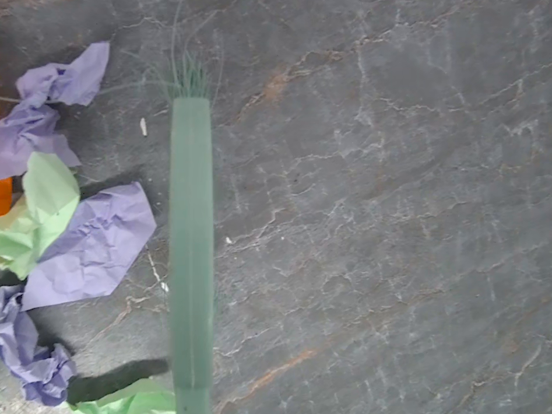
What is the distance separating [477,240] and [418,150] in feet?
0.282

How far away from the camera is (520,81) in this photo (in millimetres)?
342

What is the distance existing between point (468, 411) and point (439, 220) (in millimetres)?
155

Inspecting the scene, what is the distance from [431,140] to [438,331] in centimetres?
13.5

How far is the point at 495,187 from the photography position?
1.117ft

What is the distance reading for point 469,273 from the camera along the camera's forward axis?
336mm

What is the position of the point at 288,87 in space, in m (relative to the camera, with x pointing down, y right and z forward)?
(-0.067, 0.004, 0.257)

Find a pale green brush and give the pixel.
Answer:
(190, 235)

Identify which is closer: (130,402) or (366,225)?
(130,402)

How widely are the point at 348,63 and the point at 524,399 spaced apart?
1.016ft

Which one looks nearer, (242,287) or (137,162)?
(137,162)

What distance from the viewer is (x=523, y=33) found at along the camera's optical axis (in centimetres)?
33.9

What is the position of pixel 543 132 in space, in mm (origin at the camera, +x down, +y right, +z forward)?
(-49, 194, 357)

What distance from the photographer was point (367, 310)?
0.297 meters

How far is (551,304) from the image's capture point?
0.379m

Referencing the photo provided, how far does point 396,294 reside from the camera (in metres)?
0.307

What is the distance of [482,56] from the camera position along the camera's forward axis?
32.4cm

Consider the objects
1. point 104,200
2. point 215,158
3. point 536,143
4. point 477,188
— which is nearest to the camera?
point 104,200
